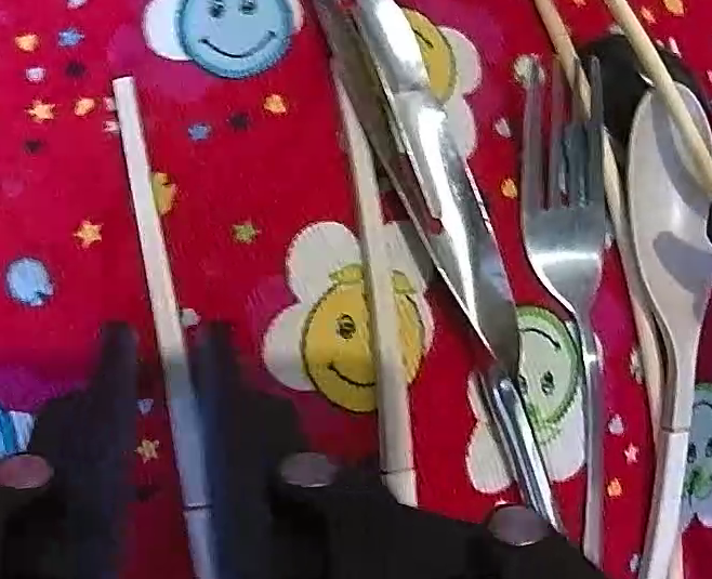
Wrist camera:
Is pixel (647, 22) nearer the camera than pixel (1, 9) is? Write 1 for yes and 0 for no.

0

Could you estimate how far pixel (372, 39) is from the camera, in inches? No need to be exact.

6 inches

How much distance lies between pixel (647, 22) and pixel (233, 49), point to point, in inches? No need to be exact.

5 inches

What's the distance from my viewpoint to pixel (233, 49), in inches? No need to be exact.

5 inches

